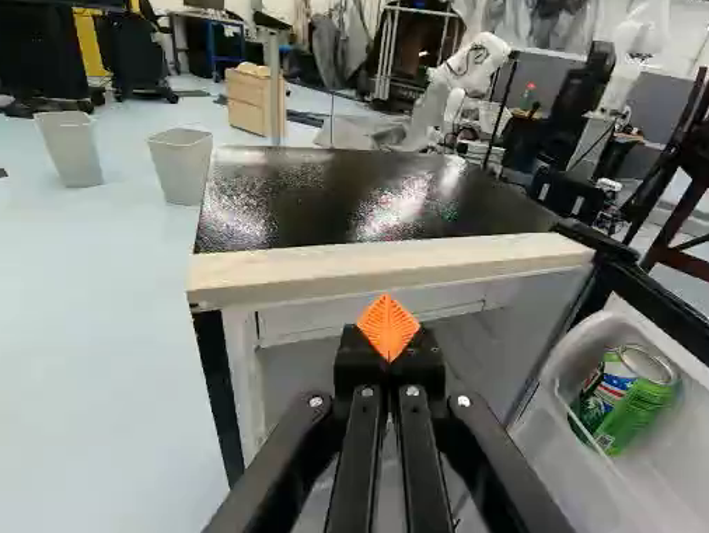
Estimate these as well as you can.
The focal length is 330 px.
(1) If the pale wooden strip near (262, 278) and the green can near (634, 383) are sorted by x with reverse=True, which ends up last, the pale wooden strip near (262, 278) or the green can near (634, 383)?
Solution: the pale wooden strip
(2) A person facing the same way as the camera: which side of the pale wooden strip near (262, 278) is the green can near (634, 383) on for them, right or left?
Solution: right
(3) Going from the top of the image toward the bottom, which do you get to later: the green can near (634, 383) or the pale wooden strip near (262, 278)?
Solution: the green can
